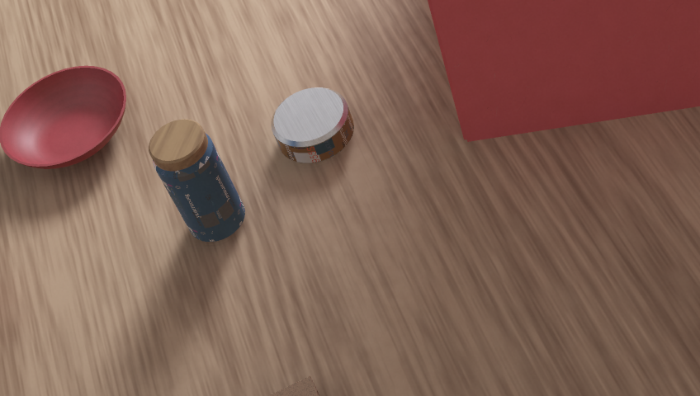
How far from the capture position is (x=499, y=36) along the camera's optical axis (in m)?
1.170

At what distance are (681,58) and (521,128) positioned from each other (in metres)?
0.175

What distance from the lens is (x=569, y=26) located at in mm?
1159

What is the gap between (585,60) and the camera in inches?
46.94

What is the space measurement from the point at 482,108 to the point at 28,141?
54.0 cm

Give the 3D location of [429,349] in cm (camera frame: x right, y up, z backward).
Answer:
(7.3, -13.9, -113.6)

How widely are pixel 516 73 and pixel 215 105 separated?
1.233 feet

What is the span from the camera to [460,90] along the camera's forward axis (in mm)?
1226

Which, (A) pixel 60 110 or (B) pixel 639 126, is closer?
(B) pixel 639 126

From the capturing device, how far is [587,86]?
1.219m

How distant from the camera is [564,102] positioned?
1237mm

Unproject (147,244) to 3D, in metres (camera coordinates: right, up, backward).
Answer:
(-0.213, -0.049, -1.303)

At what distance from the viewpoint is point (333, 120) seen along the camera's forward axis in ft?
4.271

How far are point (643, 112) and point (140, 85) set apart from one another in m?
0.587

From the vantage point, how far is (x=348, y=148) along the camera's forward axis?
4.327 ft

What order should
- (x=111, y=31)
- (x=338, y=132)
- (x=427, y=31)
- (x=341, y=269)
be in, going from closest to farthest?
(x=341, y=269), (x=338, y=132), (x=427, y=31), (x=111, y=31)

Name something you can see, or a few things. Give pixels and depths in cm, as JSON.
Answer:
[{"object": "jar", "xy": [196, 180], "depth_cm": 120.4}, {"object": "bowl", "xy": [63, 117], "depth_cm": 145.6}]

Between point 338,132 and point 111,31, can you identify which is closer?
point 338,132
